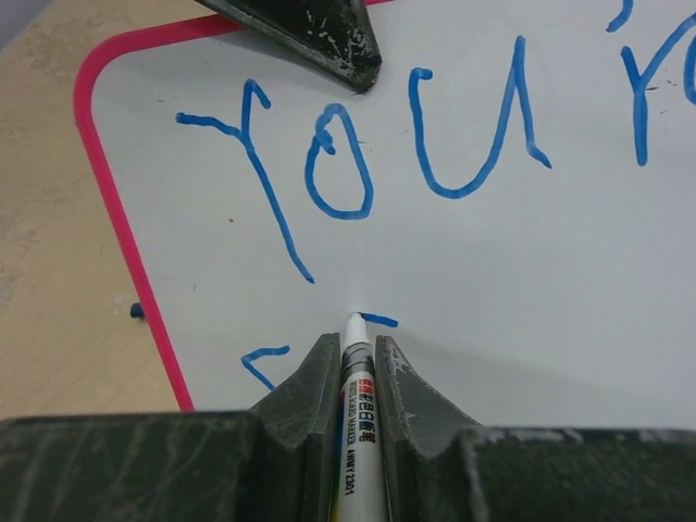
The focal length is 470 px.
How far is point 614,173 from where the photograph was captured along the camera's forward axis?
0.549 feet

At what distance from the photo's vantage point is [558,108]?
0.161 metres

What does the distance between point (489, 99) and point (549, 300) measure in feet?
0.265

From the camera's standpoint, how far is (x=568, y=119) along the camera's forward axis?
6.38 inches

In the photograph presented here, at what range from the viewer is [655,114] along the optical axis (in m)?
0.161

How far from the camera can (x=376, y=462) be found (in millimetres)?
93

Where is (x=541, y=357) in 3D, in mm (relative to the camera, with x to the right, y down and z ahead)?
(80, 40, 191)

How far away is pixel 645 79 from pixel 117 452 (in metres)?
0.187

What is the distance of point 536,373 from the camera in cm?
19.3

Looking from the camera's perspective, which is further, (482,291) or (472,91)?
(482,291)

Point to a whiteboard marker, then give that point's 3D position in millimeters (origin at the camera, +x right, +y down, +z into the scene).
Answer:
[358,435], at (2, 37, 98)

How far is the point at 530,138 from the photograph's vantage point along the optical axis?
0.165 meters

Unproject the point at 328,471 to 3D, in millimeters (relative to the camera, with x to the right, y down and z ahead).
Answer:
(-3, 38, 84)

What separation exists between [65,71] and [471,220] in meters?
0.537

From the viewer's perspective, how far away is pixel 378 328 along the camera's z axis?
0.624ft

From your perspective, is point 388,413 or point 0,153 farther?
point 0,153

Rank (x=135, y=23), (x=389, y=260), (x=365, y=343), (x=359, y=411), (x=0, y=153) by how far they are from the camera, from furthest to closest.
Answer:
1. (x=135, y=23)
2. (x=0, y=153)
3. (x=389, y=260)
4. (x=365, y=343)
5. (x=359, y=411)

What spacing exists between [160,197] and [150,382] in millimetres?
215
